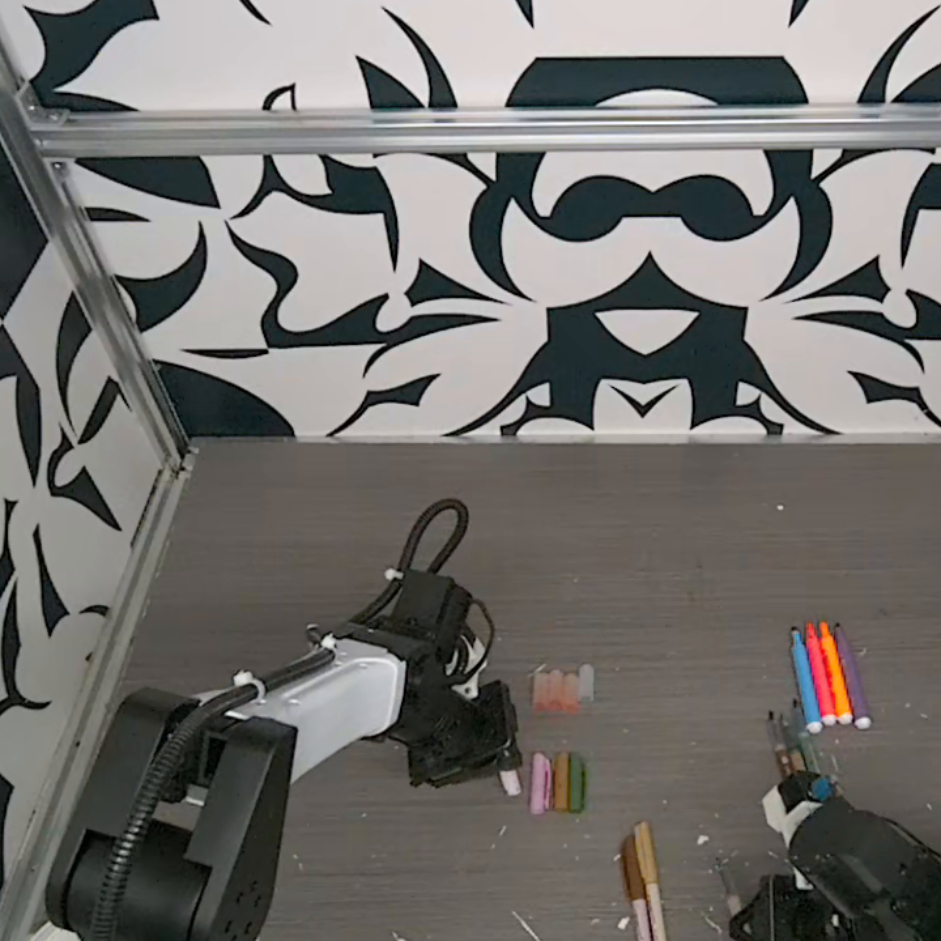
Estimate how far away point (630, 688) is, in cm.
100.6
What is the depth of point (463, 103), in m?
0.95
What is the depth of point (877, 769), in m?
0.96
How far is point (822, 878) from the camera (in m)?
0.64
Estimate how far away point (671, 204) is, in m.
1.04
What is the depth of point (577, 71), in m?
0.93
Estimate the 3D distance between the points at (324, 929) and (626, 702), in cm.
34.7
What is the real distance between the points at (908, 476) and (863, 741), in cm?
41.2
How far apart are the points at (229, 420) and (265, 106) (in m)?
0.43
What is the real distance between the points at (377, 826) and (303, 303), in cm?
58.8
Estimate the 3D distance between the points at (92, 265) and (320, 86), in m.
0.33
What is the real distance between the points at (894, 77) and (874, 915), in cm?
74.6
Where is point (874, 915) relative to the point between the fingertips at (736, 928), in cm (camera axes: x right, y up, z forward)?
6.3, 8.1, -18.6
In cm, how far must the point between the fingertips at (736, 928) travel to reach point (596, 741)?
23.2
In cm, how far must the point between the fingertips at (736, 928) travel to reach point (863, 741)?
25.0
